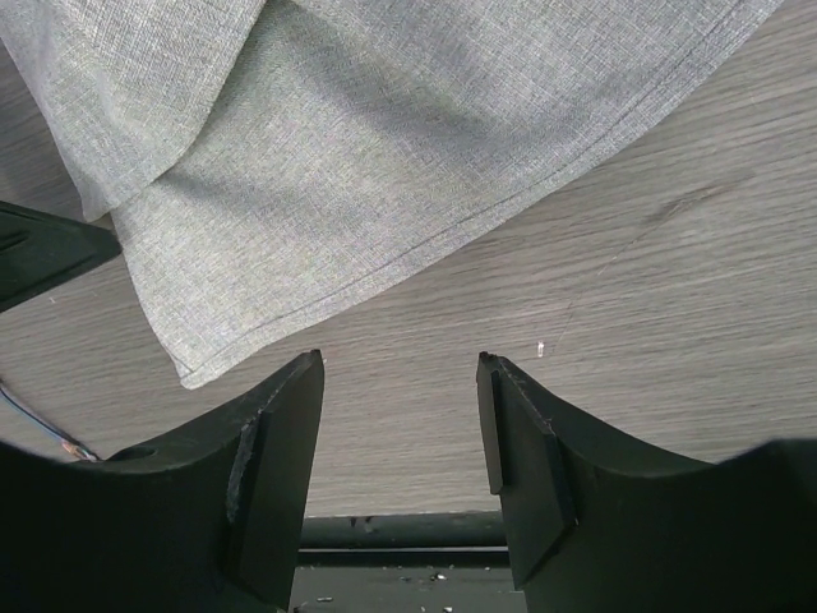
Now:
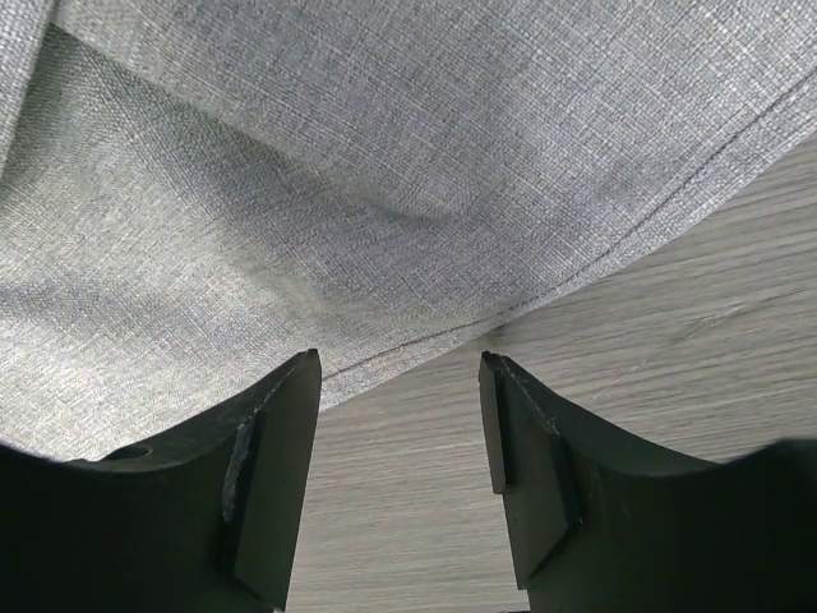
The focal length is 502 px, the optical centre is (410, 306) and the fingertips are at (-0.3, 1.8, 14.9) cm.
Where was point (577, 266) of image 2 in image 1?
[582, 146]
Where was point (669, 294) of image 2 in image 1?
[650, 181]
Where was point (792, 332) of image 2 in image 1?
[750, 214]
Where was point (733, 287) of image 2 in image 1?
[700, 172]
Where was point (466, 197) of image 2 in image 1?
[507, 105]
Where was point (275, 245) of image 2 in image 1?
[378, 131]
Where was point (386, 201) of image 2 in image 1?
[452, 104]
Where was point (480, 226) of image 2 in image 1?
[516, 127]
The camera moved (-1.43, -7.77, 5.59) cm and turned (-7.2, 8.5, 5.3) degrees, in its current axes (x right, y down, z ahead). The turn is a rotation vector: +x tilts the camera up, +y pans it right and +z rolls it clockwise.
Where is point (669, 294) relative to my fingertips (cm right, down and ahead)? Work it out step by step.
Match in image 1: (650, 181)
Lens distortion: small
Without the rotation = (650, 181) rotated by (7.2, -8.5, -5.3) degrees = (557, 102)
Shift in y = 102 - 294 = -192 px
Pixels from centre = 102 - 306 = -204 px
Depth = (focal length · move down - pixels from centre · move ahead) / shift = (502 · (-7.77) - (-204) · 5.59) / (-192) = (-3900.54 - (-1140.36)) / (-192) = -2760.18 / (-192) = 14.4 cm
Right of the camera = (x - centre x) · depth / focal length = (669 - 410) · 14.4 / 502 = 7.4 cm
Down from the camera = (y - centre y) · depth / focal length = (294 - 306) · 14.4 / 502 = -0.3 cm
Offset = (right, down, depth) - fingertips = (7.4, -0.3, 14.4) - (-0.3, 1.8, 14.9) = (7.7, -2.1, -0.5) cm
Is that point where the fingertips would close? no
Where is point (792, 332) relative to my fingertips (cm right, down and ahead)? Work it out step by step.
Match in image 1: (750, 214)
Lens distortion: small
Without the rotation = (750, 214) rotated by (7.2, -8.5, -5.3) degrees = (648, 131)
Shift in y = 131 - 332 = -201 px
Pixels from centre = 131 - 306 = -175 px
Depth = (focal length · move down - pixels from centre · move ahead) / shift = (502 · (-7.77) - (-175) · 5.59) / (-201) = (-3900.54 - (-978.25)) / (-201) = -2922.29 / (-201) = 14.5 cm
Right of the camera ≈ 11.2 cm
Down from the camera ≈ 0.8 cm
Offset = (right, down, depth) - fingertips = (11.2, 0.8, 14.5) - (-0.3, 1.8, 14.9) = (11.5, -1.0, -0.4) cm
Is that point where the fingertips would close? no
